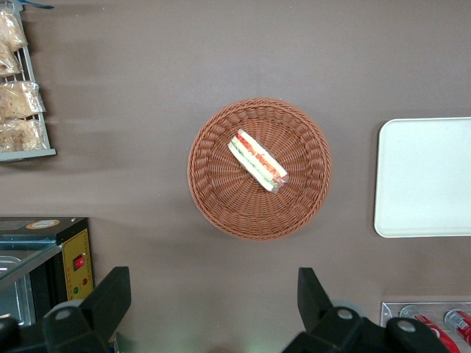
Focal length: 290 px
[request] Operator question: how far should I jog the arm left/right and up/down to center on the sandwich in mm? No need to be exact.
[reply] right 52, up 25
